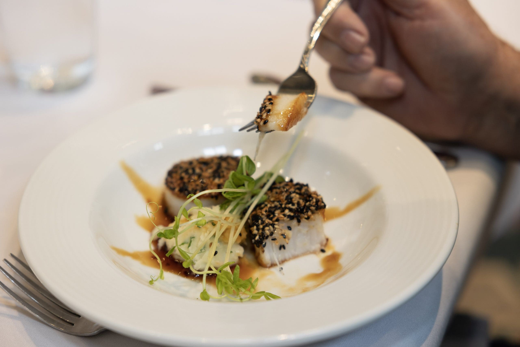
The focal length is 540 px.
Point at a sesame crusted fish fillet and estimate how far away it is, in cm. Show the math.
Location: (287, 223)
Endpoints: (259, 263), (311, 190)
Apparent size = √((311 - 259)² + (263 - 190)²) = 90 px
True size ≈ 5.5 cm
Distance = focal length · true size / apparent size = 540 · 5.5 / 90 = 33.0 cm
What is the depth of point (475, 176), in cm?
37.2
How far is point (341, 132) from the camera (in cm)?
38.0
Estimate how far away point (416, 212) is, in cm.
30.2
